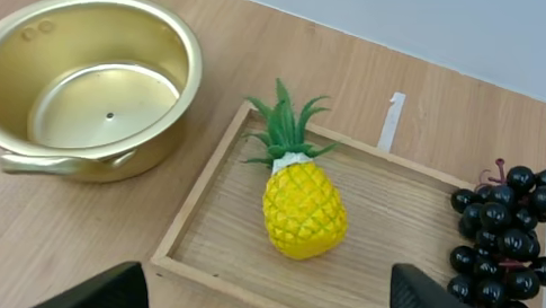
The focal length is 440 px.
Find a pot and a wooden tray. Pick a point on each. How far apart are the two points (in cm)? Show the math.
Pot: at (81, 82), depth ≈ 39.0 cm
Wooden tray: at (331, 295), depth ≈ 32.3 cm
Difference across the image ≈ 27.9 cm
Depth difference = 39.0 - 32.3 = 6.7 cm
Straight-line distance = √(difference across the image² + depth difference²) = √(27.9² + 6.7²) = 28.7 cm
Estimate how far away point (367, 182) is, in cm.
37.6
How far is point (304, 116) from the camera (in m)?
0.340
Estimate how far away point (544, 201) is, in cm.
30.8
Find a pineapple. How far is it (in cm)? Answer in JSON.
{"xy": [304, 210], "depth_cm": 29.3}
